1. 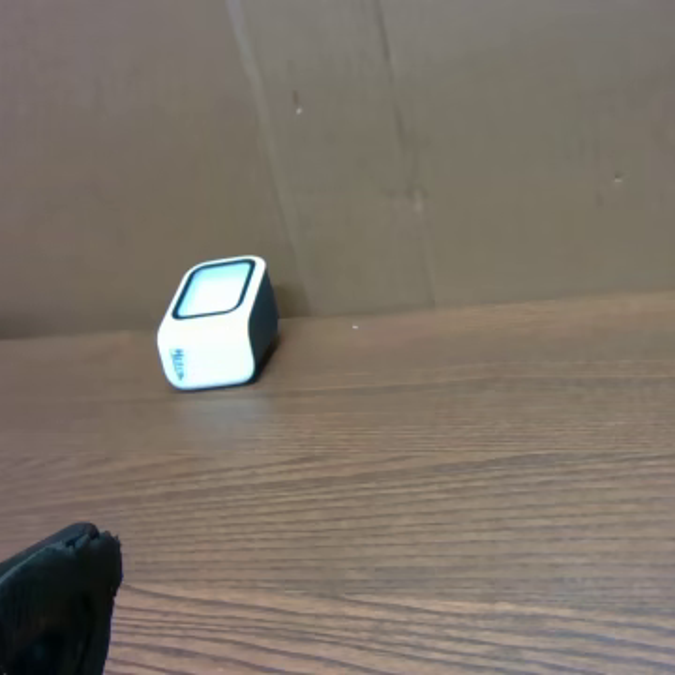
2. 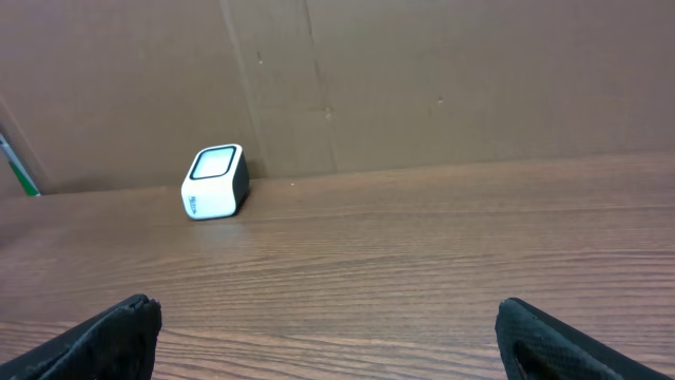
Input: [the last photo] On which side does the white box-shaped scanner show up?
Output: left
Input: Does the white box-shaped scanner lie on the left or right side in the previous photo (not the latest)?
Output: left
